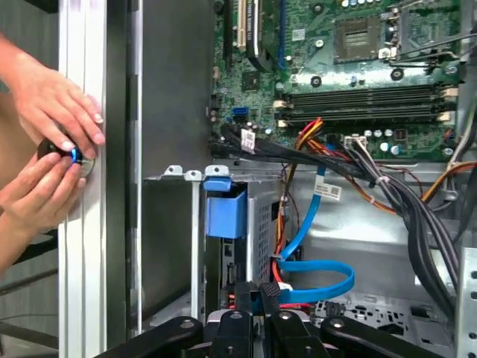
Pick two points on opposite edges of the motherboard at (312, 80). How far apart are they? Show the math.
Real size: about 24.5 cm
Endpoints: (213, 80), (462, 80)
Apparent size = 462 - 213 = 249 px
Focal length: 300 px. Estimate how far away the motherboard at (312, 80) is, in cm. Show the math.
Distance = focal length * real size / apparent size = 300 * 24.5 / 249 = 29.5 cm
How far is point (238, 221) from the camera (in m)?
0.195
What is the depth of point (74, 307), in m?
0.477
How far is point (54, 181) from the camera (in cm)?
41.0
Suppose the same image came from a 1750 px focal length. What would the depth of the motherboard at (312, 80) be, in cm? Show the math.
Distance = focal length * real size / apparent size = 1750 * 24.5 / 249 = 172.2 cm
